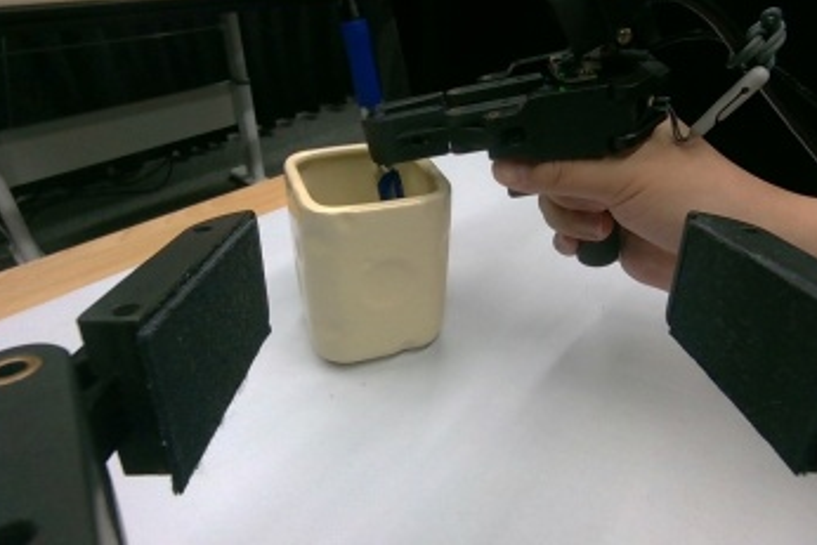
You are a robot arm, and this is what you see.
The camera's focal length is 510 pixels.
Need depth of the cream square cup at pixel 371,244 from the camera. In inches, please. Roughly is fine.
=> Approx. 10 inches
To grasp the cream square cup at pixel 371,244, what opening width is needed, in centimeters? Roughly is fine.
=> Approx. 8 centimeters
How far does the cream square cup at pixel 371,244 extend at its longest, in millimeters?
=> Approx. 129 millimeters
